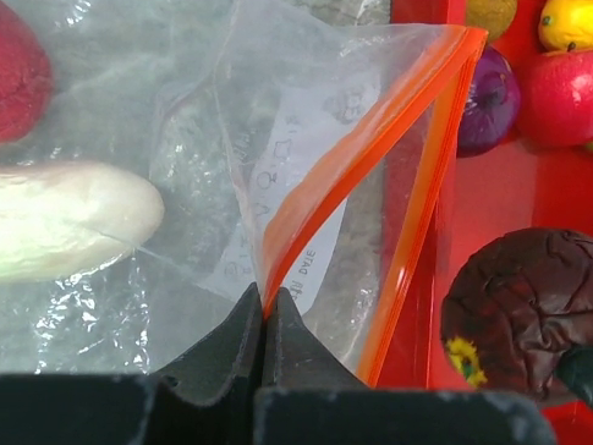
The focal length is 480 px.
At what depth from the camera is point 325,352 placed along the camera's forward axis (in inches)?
3.60

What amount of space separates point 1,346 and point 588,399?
0.275 m

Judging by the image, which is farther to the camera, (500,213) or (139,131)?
(500,213)

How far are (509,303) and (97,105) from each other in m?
0.228

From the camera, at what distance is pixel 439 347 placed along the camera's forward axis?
0.291 meters

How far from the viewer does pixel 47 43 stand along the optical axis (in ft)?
0.821

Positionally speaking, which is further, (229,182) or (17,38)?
(229,182)

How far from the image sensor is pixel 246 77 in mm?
300

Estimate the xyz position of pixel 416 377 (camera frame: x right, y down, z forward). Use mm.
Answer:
(77, 99, 303)

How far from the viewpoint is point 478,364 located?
0.169 metres

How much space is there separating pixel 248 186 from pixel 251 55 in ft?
0.266

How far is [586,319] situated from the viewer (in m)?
0.154

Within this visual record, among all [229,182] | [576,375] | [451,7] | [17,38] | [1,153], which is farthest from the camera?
[229,182]

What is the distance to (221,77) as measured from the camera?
0.962 ft

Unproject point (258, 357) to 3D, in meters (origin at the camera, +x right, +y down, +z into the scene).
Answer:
(-0.008, 0.027, 0.094)

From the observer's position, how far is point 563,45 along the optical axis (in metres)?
0.380

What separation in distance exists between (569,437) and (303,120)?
392 mm

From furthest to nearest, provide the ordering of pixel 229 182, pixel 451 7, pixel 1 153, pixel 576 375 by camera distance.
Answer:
pixel 229 182 → pixel 451 7 → pixel 1 153 → pixel 576 375

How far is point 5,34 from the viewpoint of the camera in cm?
21.8

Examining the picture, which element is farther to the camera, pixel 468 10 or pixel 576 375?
pixel 468 10

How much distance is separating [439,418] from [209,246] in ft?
0.911

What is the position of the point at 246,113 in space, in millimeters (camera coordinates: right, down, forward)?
(-32, -69, 303)

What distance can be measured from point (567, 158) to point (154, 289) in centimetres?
37.6
